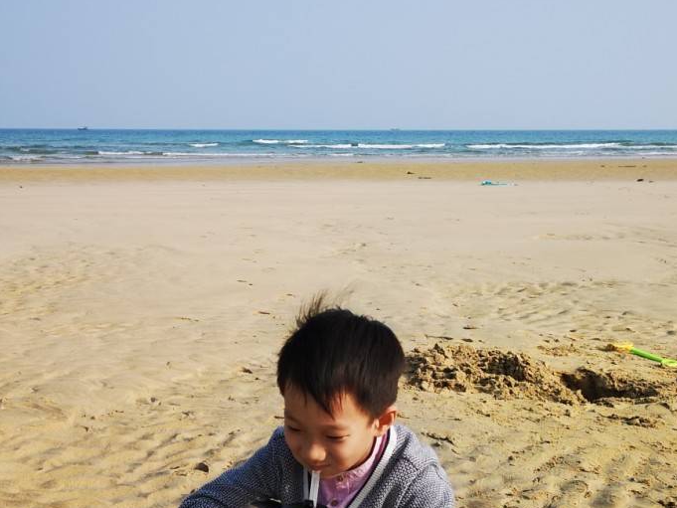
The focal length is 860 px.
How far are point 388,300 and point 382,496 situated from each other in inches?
224

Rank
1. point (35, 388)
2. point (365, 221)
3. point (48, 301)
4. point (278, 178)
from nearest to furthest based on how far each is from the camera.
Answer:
point (35, 388), point (48, 301), point (365, 221), point (278, 178)

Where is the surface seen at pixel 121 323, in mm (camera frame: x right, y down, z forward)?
(-1838, 598, 7284)

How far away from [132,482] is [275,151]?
43517mm

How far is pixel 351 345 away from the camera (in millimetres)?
2198

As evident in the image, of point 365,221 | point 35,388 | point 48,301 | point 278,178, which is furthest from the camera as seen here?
point 278,178

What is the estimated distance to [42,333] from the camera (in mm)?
6915

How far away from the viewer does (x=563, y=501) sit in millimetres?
3838

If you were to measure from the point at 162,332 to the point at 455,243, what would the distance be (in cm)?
585

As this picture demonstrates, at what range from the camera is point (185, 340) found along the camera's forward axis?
6734 mm

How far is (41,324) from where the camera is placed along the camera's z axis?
7219mm

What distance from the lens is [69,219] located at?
14480 millimetres

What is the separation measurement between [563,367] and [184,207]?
12.0m

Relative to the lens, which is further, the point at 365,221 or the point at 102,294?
the point at 365,221

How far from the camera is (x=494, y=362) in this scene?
580 centimetres

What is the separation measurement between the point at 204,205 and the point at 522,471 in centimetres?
1367

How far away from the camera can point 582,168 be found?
105 ft

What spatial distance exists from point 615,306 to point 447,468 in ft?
13.4

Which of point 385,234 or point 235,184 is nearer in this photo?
point 385,234

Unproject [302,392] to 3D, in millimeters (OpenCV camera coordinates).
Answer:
(-92, 359, 2196)

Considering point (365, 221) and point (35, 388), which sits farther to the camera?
point (365, 221)

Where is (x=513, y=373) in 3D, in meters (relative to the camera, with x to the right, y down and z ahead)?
(1.16, 0.80, 5.62)

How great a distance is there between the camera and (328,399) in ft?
7.09
